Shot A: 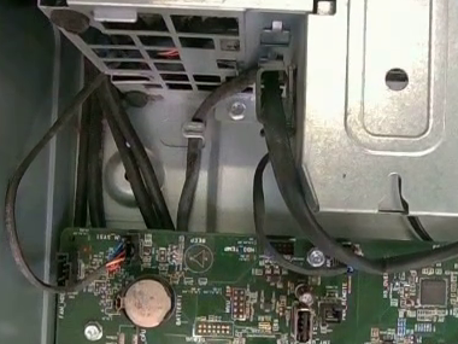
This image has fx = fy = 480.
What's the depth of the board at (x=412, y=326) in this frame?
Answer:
19.8 cm
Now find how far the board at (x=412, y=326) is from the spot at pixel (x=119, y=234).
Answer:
13.2 cm
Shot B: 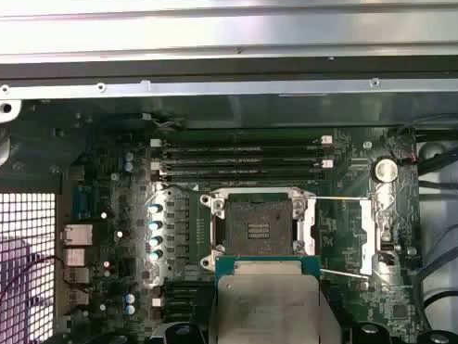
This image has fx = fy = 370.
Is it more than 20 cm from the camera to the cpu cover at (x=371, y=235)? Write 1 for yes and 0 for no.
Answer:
1
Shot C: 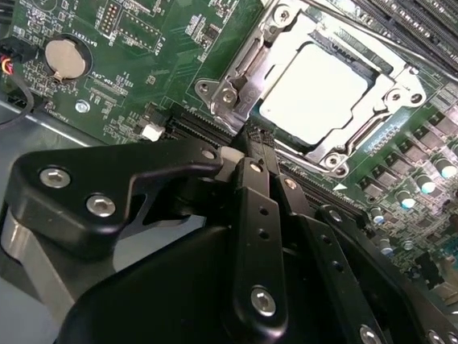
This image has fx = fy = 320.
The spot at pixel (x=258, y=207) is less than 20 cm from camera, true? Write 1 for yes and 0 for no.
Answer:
1
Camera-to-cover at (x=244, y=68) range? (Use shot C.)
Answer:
15.3 cm
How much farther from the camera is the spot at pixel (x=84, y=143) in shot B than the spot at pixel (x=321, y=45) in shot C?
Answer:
14.8 cm
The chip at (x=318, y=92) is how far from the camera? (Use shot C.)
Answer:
15.5 cm
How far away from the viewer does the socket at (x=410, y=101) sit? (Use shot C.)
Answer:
16.0 cm
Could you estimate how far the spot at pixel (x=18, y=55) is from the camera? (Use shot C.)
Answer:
14.9 cm
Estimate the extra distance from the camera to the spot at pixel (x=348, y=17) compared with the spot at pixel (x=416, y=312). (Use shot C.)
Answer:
5.6 cm
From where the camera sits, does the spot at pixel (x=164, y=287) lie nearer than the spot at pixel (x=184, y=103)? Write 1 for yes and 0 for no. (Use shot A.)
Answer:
1
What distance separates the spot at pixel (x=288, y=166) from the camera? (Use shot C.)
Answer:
19.2 cm
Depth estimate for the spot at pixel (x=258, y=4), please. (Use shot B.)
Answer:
35.7 cm
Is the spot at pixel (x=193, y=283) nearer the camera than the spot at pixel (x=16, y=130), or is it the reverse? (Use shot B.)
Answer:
the spot at pixel (x=16, y=130)
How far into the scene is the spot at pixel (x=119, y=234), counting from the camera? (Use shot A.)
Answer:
20.7 cm
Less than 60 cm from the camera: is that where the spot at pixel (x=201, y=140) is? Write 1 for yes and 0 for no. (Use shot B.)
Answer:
1
